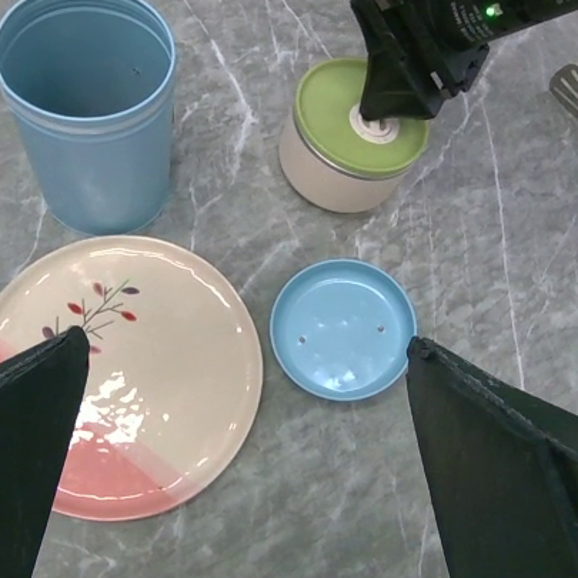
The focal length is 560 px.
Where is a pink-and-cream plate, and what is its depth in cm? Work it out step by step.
Location: (176, 361)
Edge pixels: (51, 253), (201, 489)
Size in the image = sqrt((201 - 51)^2 + (489 - 253)^2) = 280 px
True size: about 20.9 cm
Depth = focal length * true size / size in the image = 560 * 20.9 / 280 = 41.8 cm
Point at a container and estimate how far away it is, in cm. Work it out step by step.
Location: (344, 161)
Edge pixels: (296, 92), (393, 189)
Size in the image = sqrt((393 - 296)^2 + (189 - 92)^2) = 137 px
True size: about 11.3 cm
Depth = focal length * true size / size in the image = 560 * 11.3 / 137 = 46.2 cm
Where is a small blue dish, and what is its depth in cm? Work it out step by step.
Location: (344, 327)
Edge pixels: (270, 330), (416, 330)
Size in the image = 416 - 270 = 146 px
True size: about 11.4 cm
Depth = focal length * true size / size in the image = 560 * 11.4 / 146 = 43.7 cm
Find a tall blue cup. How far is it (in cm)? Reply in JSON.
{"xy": [84, 52], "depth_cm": 39.5}
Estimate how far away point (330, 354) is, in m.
0.445
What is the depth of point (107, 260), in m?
0.440
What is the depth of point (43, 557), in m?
0.369
